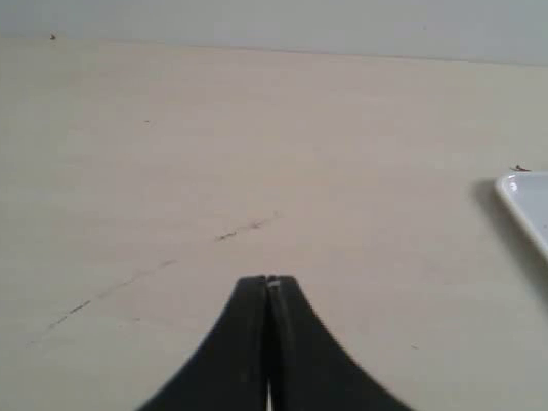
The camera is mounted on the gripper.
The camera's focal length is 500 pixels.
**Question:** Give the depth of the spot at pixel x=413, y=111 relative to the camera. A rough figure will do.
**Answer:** 56 centimetres

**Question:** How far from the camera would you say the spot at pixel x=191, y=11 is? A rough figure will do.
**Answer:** 63 centimetres

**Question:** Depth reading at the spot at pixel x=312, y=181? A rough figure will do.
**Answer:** 45 centimetres

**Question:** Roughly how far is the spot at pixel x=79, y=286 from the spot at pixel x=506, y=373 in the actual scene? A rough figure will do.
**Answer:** 27 centimetres

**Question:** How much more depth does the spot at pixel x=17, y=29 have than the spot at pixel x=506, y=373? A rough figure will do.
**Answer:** 33 centimetres

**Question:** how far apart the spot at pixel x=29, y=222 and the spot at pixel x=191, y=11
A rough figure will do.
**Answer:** 37 centimetres

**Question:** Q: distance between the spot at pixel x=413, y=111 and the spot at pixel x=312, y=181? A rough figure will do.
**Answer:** 19 centimetres

